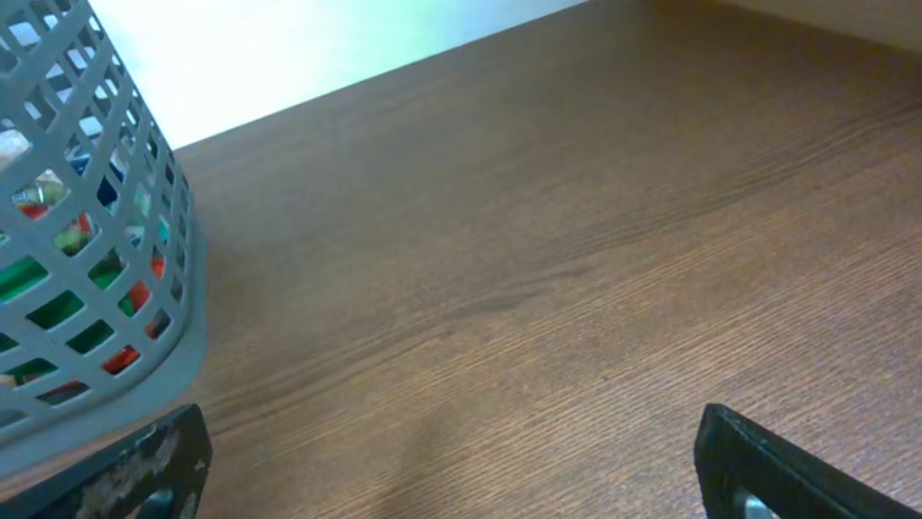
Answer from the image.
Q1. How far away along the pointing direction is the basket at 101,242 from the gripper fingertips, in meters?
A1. approx. 0.133 meters

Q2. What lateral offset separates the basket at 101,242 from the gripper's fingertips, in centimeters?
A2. 17.3 centimeters to the left

